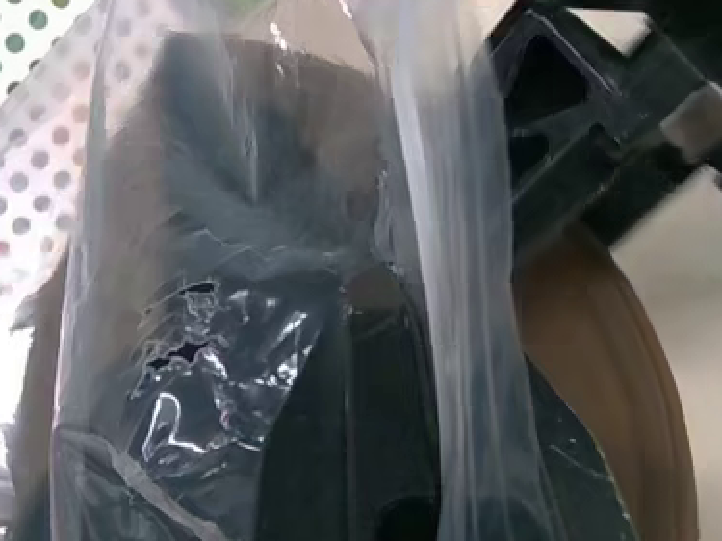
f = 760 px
Operator: At what distance from the camera does the surface at (545, 52) appear (inches)? Number only.
Robot: 4.7
Operator: Say which is nearer to the lens: the surface at (405, 337) or the surface at (601, 260).
Robot: surface at (405, 337)
Operator: The surface at (570, 27) and the surface at (557, 495): which one is nearer to the camera?
Robot: surface at (557, 495)
Operator: Find the distance between the surface at (228, 401) and the camera. Give it in inches. Number only.
Robot: 4.7
